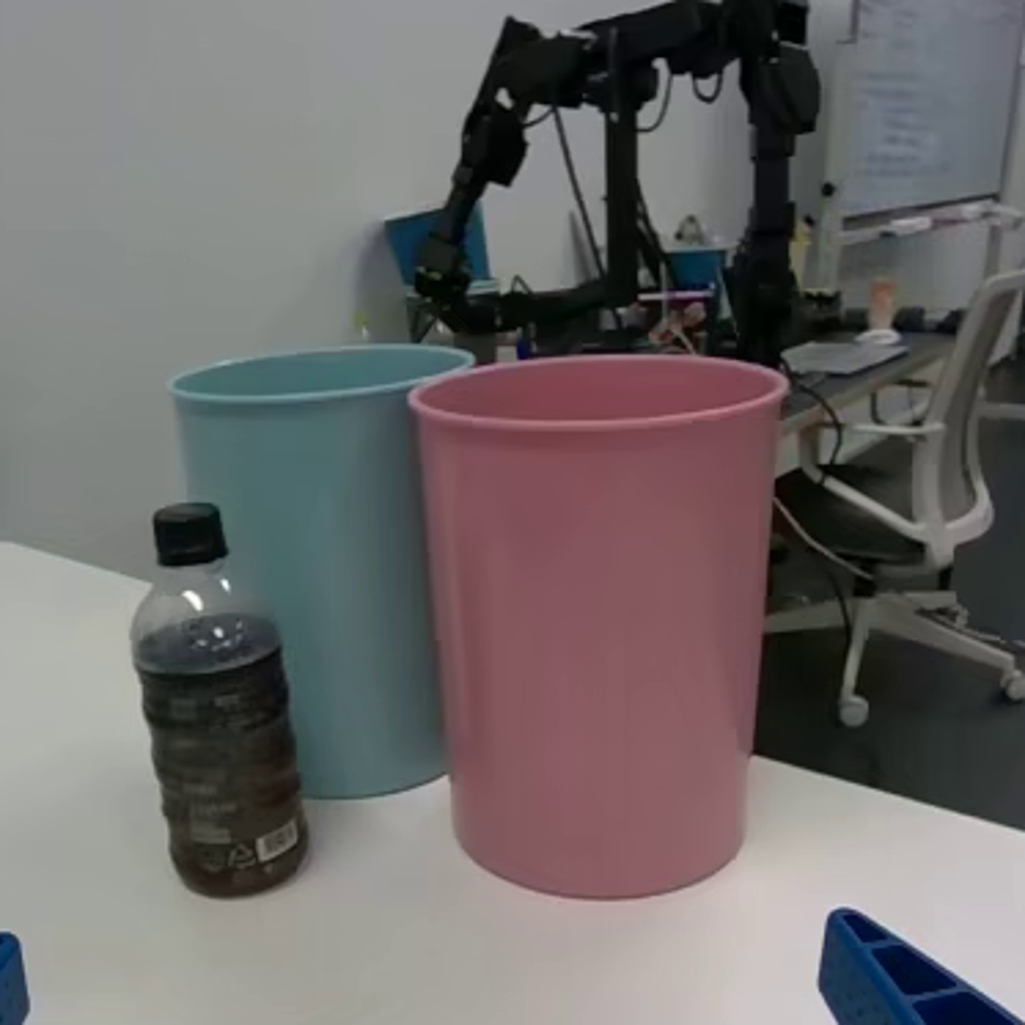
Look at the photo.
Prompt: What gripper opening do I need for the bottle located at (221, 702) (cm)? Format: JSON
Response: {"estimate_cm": 6.5}

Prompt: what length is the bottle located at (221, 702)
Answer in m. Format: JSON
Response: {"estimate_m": 0.187}

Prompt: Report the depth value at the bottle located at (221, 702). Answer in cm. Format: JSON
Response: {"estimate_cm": 47.6}

